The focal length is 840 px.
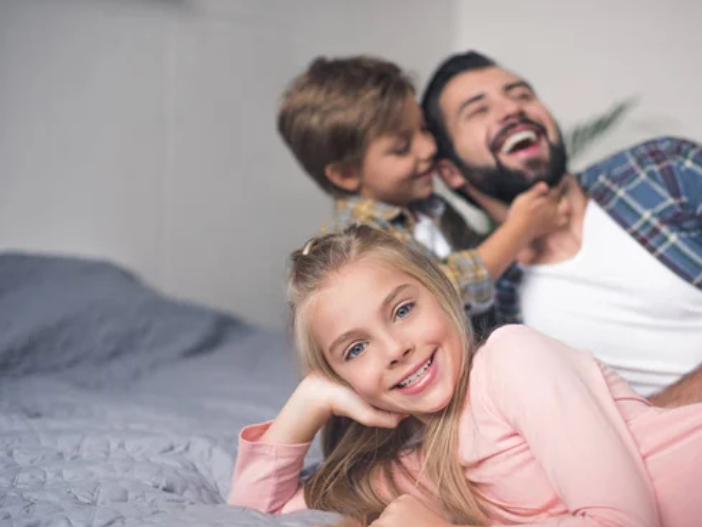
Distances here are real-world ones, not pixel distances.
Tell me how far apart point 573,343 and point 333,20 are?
1562 millimetres

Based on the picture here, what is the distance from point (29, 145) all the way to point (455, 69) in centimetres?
106

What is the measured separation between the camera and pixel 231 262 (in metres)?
2.37

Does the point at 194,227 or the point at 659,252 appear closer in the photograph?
the point at 659,252

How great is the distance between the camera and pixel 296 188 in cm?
251

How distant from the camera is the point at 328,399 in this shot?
3.06ft

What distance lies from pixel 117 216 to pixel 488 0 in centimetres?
144

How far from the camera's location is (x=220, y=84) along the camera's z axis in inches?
91.1

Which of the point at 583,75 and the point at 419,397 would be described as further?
the point at 583,75

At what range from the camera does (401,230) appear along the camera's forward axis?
145 centimetres

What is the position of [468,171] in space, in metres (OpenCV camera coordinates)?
(0.21, -0.16, 1.46)

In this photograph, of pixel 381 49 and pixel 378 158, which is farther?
pixel 381 49

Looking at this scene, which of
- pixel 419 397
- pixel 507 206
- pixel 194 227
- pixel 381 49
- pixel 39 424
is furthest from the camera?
pixel 381 49

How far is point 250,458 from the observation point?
0.97 meters

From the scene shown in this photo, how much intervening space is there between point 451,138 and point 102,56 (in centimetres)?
103

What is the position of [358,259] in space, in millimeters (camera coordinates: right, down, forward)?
(8, -5, 893)

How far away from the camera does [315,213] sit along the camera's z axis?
2.58 metres

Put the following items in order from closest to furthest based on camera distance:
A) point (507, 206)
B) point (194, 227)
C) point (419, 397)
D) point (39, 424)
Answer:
point (419, 397), point (39, 424), point (507, 206), point (194, 227)

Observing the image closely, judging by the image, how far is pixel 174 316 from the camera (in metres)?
1.84

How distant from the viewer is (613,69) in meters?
2.38

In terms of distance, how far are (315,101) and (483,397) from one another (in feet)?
2.82

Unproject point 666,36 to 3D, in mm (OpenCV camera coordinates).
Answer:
(820, -589, 2168)

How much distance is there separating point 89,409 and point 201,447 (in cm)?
31
